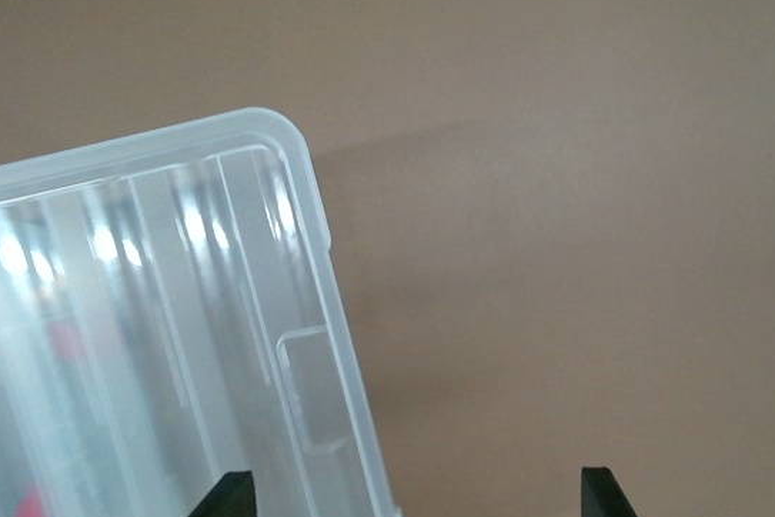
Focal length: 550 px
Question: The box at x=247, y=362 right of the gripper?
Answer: No

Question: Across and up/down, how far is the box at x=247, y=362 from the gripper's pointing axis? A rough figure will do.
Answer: 18 cm left / 6 cm down

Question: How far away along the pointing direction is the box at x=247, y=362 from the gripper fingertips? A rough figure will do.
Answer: 34 cm

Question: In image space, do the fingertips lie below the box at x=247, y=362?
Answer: Yes

